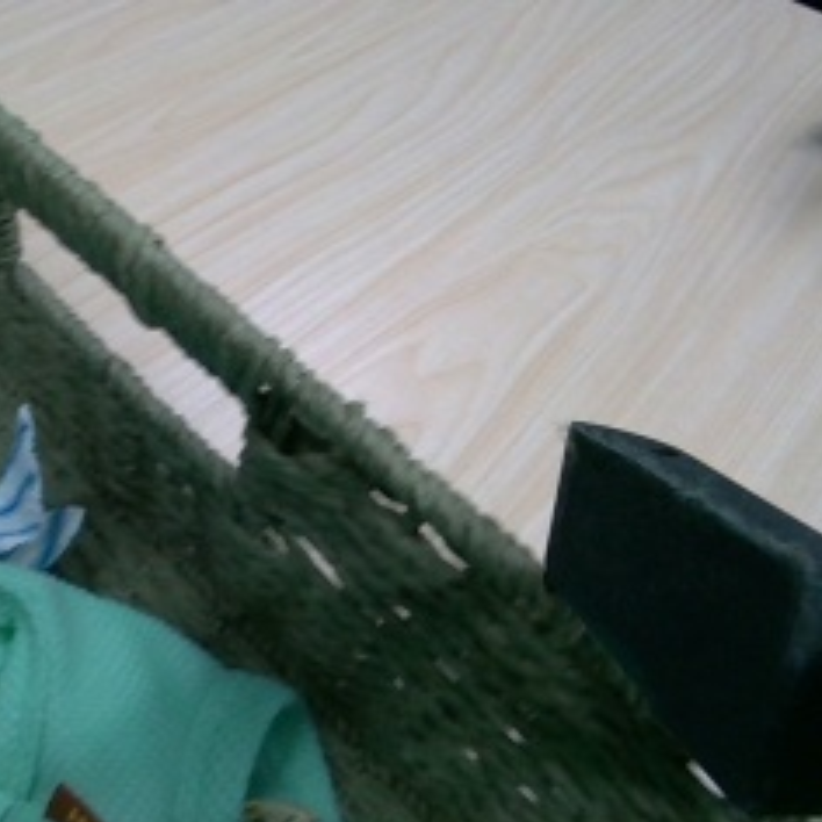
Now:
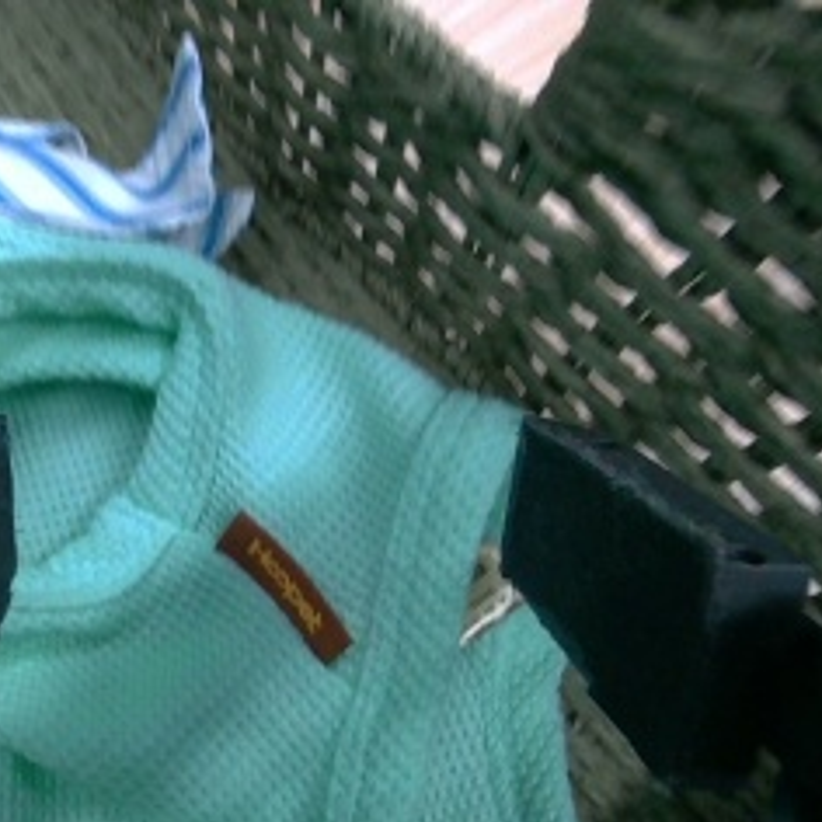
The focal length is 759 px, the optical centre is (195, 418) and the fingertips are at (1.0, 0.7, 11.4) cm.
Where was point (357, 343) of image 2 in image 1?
[158, 631]
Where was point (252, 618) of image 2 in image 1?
out of view
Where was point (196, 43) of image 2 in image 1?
[32, 408]
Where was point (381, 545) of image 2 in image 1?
[172, 807]
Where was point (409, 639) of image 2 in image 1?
out of view
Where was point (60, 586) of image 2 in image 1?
out of view
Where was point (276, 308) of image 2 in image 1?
[97, 604]
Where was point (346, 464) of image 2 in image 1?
[148, 735]
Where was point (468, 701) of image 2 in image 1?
out of view
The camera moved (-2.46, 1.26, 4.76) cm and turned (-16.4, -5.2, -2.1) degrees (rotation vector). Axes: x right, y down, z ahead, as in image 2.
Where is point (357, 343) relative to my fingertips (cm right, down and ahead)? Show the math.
In image 1: (158, 631)
Lens distortion: small
Without the rotation = (158, 631) rotated by (16.4, 5.2, 2.1) degrees = (224, 408)
Disparity in x = 224 - 357 = -133 px
Pixels from centre = 224 - 195 = 29 px
Depth = (focal length * move right - pixels from centre * move ahead) / disparity = (759 * (-2.46) - 29 * 4.76) / (-133) = (-1867.14 - 138.04) / (-133) = -2005.18 / (-133) = 15.1 cm
Right of the camera = (x - centre x) * depth / focal length = (357 - 195) * 15.1 / 759 = 3.2 cm
Down from the camera = (y - centre y) * depth / focal length = (343 - 418) * 15.1 / 759 = -1.5 cm
From the fingertips = (right, down, depth) - fingertips = (3.2, -1.5, 15.1) - (1.0, 0.7, 11.4) = (2.2, -2.2, 3.7) cm
Between the fingers? no
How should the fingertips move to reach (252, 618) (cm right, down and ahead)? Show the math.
In image 1: out of view, so can't triangulate
Estimated depth ≈ 13.6 cm
Right of the camera = (x - centre x) * depth / focal length = (252 - 195) * 13.6 / 759 = 1.0 cm
Down from the camera = (y - centre y) * depth / focal length = (618 - 418) * 13.6 / 759 = 3.6 cm
From the fingertips = (right, down, depth) - fingertips = (1.0, 3.6, 13.6) - (1.0, 0.7, 11.4) = (0.0, 2.9, 2.2) cm
Between the fingers? no
